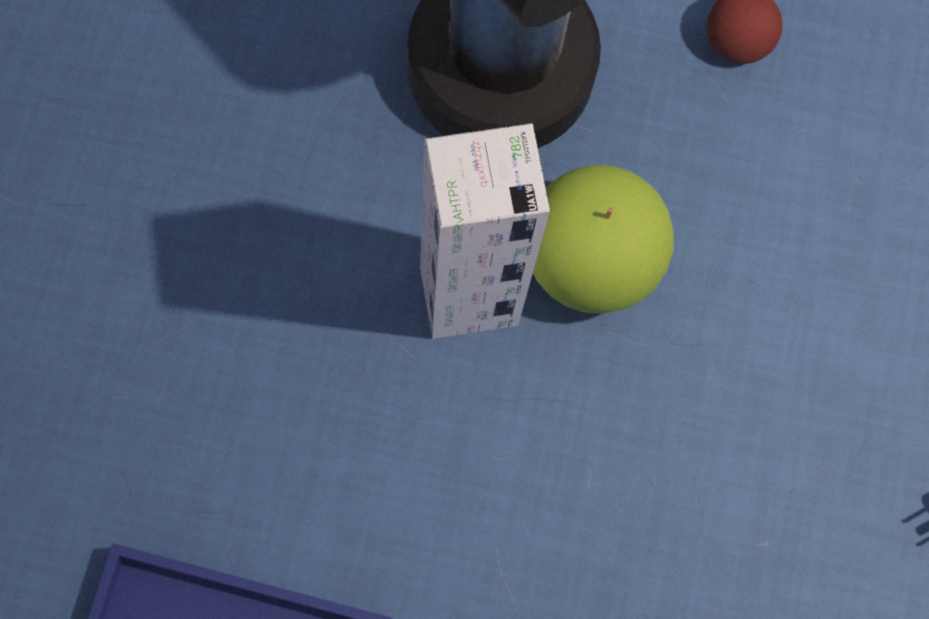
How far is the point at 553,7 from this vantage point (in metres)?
0.649

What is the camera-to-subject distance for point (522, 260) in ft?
2.179

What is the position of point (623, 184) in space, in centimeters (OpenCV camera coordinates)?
(7.7, -6.1, 72.9)

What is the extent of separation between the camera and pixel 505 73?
747 millimetres

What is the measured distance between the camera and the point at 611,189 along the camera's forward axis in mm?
725

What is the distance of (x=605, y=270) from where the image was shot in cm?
72.0

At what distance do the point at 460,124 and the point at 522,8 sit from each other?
0.151m

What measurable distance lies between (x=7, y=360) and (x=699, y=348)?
1.152ft

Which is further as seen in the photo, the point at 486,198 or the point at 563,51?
the point at 563,51

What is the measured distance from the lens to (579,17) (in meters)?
0.784

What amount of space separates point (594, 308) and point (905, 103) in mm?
221

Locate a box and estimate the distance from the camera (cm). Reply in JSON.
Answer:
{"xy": [480, 227], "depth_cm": 61.0}

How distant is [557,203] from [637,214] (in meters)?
0.039

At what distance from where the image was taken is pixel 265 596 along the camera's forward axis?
72.9cm

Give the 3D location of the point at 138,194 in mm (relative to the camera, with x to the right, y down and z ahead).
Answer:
(-170, -60, 785)

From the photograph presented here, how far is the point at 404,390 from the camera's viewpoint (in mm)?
762

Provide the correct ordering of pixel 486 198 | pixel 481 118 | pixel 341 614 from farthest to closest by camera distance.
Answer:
pixel 481 118
pixel 341 614
pixel 486 198

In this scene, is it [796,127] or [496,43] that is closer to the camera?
[496,43]
